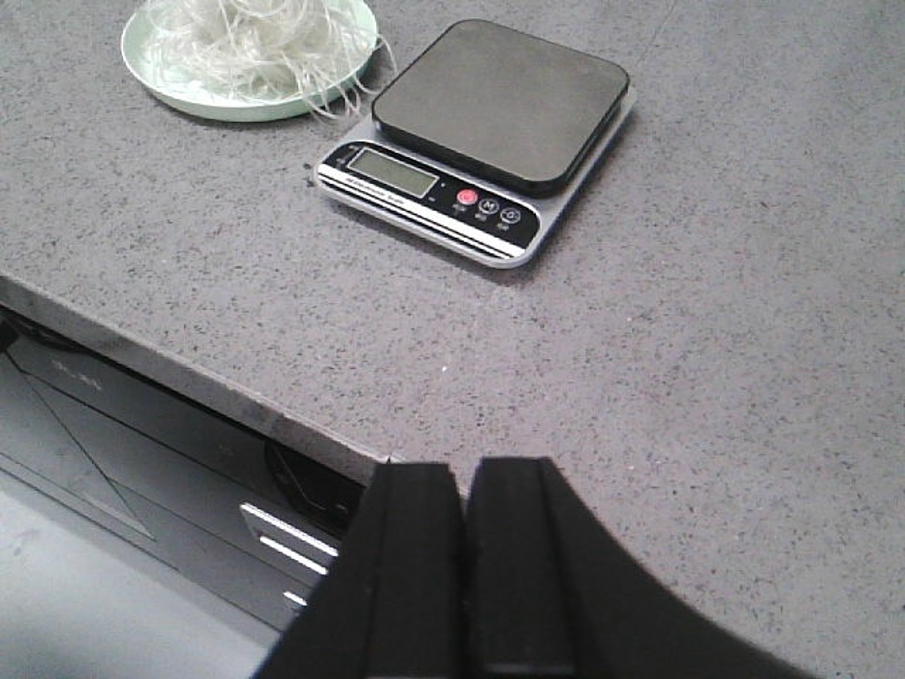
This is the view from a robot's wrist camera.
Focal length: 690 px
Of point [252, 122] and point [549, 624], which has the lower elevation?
It's point [252, 122].
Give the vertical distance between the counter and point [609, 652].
It's 23.6 centimetres up.
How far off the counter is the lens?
The camera is at 30.6 centimetres.
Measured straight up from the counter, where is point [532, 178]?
Its height is 3.5 centimetres.
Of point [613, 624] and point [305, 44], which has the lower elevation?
It's point [305, 44].
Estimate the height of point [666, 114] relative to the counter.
Its height is 0.0 centimetres.
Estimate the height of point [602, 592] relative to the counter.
It's 22.9 centimetres up.
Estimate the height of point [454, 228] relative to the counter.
Its height is 2.1 centimetres.
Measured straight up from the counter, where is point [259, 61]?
Its height is 3.4 centimetres.
